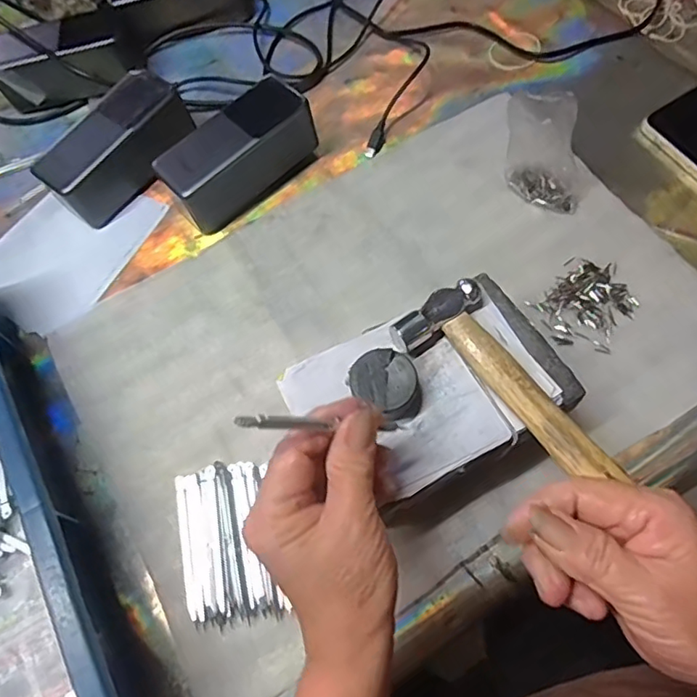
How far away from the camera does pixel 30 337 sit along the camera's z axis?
427 mm

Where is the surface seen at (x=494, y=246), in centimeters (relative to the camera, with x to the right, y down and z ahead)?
(11.5, -8.0, 43.7)

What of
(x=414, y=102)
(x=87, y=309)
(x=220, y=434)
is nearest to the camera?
(x=220, y=434)

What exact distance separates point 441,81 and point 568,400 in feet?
1.112

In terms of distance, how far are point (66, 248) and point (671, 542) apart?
0.462m

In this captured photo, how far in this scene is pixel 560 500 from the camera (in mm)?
241

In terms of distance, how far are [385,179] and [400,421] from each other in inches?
9.19

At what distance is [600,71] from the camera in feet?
1.628

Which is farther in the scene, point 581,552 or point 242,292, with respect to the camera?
point 242,292

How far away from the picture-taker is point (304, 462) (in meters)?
0.243

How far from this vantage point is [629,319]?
0.403 metres

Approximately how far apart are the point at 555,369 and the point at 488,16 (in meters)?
0.390

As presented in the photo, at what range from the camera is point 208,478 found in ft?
1.230

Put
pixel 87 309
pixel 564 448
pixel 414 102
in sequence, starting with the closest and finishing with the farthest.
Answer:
pixel 564 448, pixel 87 309, pixel 414 102

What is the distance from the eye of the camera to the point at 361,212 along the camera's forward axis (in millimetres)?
453

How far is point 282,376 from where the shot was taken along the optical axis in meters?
0.337

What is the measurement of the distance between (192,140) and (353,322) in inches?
7.52

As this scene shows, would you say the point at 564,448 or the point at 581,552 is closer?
the point at 581,552

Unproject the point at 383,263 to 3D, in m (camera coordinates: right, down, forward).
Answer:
(0.028, -0.067, 0.434)

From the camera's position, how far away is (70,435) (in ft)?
1.295

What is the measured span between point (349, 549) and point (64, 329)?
30.7cm

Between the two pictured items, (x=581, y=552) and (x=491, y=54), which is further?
(x=491, y=54)

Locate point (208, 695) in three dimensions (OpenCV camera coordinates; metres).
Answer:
(-0.082, 0.203, 0.325)
